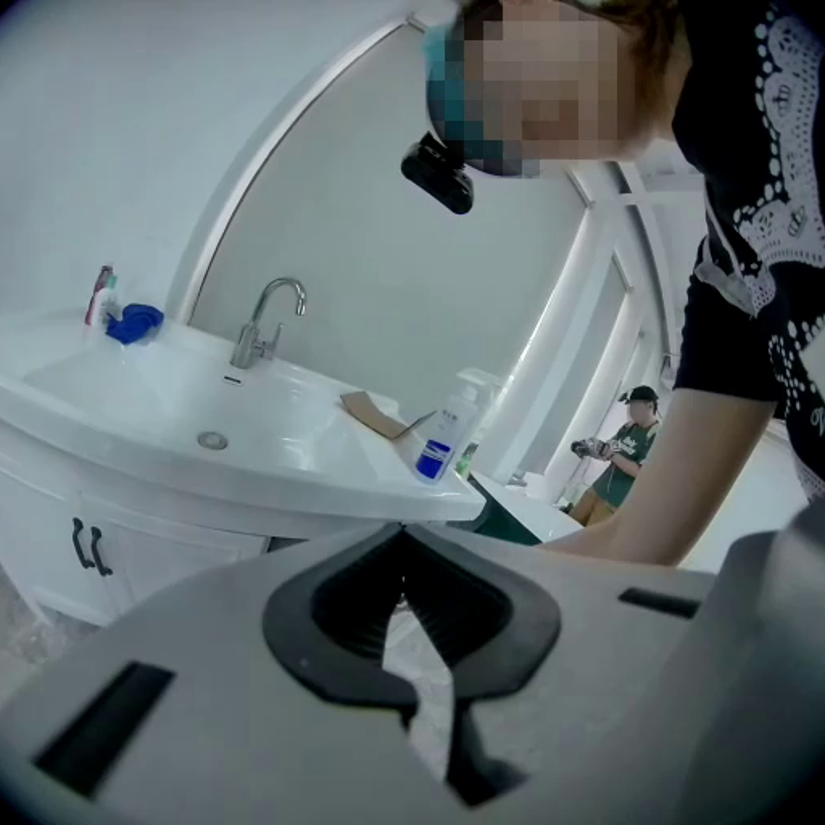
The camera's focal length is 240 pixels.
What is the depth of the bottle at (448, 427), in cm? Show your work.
True span ≈ 20.0 cm
Opposite edges: (423, 476), (470, 386)
Apparent span = √((470 − 423)² + (476 − 386)²) = 102 px
Depth = focal length × true span ÷ apparent span = 240 × 20.0 ÷ 102 = 47.1 cm
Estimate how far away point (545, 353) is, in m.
1.257
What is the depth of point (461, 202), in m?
0.140
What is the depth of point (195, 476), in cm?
21.5
